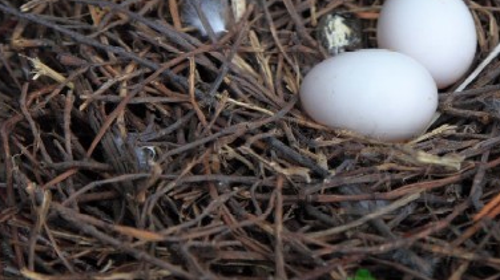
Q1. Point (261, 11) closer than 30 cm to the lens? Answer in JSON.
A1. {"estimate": false}

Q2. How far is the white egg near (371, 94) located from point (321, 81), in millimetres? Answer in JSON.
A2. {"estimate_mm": 16}

